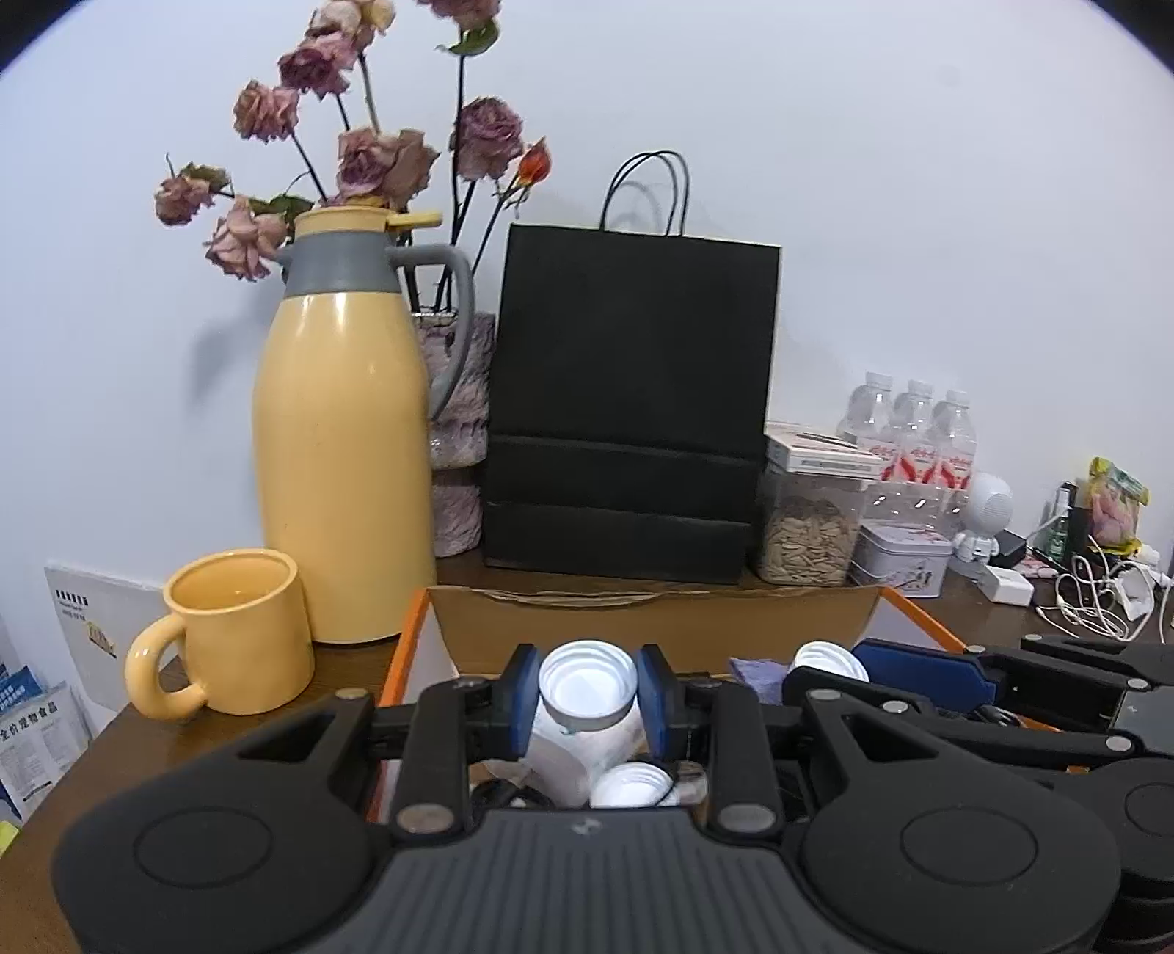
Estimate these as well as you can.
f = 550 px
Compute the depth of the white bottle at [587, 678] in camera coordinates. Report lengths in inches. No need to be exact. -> 6 inches
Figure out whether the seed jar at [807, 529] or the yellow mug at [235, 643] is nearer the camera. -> the yellow mug
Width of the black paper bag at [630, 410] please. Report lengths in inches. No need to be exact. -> 10 inches
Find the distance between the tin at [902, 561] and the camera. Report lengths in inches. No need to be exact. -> 20 inches
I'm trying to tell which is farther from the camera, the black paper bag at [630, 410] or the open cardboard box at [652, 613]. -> the black paper bag
